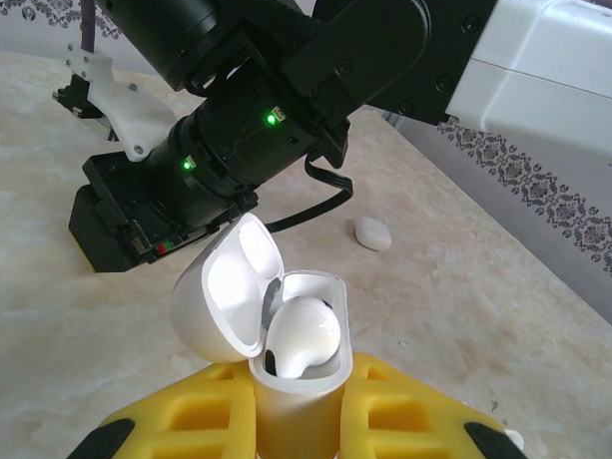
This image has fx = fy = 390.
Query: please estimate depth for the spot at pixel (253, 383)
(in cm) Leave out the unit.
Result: 7
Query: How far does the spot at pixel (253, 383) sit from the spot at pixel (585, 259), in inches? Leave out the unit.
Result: 32
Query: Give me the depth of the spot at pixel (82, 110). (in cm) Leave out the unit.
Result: 24
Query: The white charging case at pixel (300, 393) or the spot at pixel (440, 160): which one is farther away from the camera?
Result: spot at pixel (440, 160)
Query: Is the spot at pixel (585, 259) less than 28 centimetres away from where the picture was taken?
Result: No
